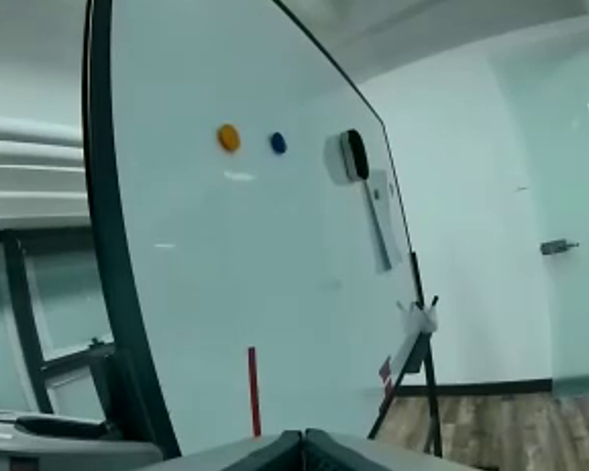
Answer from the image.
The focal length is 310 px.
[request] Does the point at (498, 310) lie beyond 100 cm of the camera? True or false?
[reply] True.
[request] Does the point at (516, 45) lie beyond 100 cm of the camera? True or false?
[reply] True.
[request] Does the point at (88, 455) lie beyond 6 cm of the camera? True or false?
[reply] True.
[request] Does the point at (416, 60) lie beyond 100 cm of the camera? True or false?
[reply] True.
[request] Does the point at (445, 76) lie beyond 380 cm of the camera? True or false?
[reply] False.
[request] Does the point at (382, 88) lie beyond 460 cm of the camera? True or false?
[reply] False.
